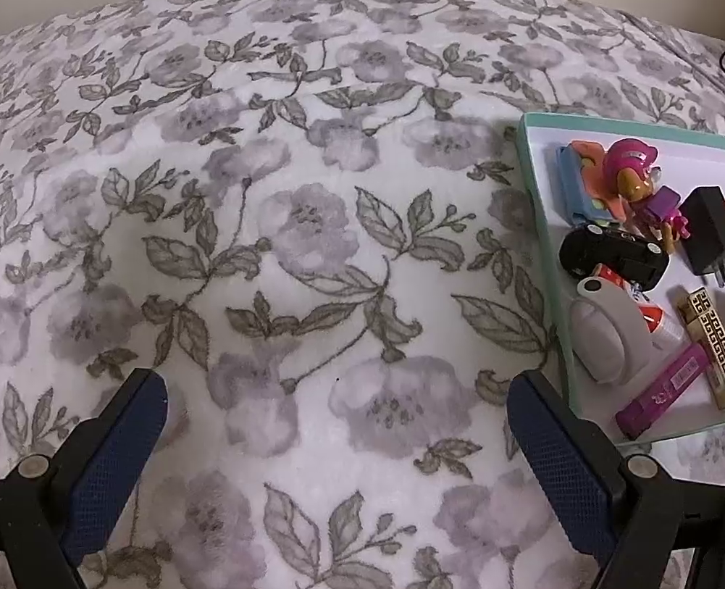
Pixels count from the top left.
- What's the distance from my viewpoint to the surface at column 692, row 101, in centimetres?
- 33.3 centimetres.
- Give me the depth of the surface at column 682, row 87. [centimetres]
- 35.0 centimetres.
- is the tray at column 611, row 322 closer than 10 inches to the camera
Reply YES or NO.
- YES.
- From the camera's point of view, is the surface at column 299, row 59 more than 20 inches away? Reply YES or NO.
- NO.
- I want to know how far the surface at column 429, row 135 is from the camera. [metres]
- 0.319 metres.
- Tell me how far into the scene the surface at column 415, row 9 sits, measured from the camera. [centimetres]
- 40.5 centimetres.
